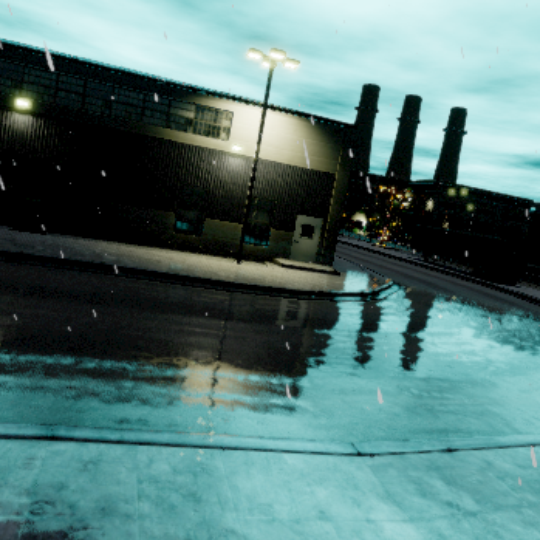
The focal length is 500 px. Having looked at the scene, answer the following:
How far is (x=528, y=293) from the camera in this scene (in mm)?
35117

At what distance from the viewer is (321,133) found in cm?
2591

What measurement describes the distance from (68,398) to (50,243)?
43.5ft

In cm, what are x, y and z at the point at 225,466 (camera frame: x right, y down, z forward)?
(-48, 215, 555)

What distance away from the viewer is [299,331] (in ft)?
43.9

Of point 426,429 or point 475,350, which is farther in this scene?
point 475,350

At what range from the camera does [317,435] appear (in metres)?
7.34

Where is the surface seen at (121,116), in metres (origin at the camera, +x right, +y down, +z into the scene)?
(-7.07, -7.40, 23.86)

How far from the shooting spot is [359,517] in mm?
5042

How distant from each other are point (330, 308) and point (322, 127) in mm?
12165

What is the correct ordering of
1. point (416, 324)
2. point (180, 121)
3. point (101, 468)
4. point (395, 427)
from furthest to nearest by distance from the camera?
point (180, 121)
point (416, 324)
point (395, 427)
point (101, 468)

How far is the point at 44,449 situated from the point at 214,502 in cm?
187

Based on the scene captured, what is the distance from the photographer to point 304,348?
1180 cm

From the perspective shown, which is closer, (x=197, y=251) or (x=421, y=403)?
(x=421, y=403)

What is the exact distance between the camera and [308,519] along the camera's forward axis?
488 centimetres

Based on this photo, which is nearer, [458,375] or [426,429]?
[426,429]

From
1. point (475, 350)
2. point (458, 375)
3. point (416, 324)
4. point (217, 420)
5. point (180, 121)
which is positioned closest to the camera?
point (217, 420)

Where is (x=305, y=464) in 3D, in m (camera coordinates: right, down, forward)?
(0.44, 2.28, 5.89)

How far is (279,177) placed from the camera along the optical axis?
2583 cm

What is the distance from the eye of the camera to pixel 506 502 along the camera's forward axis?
583cm

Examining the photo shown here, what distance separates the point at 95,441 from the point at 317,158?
22.4 metres

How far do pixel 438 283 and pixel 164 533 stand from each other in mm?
31307

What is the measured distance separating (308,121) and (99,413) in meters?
21.7
